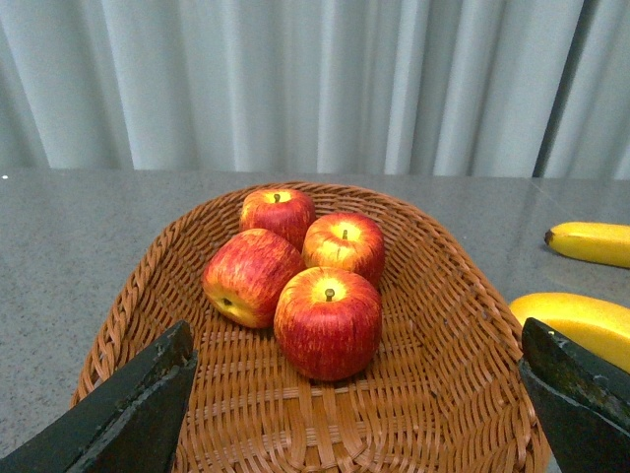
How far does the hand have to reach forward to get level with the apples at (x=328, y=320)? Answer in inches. 3.7 inches along the approach axis.
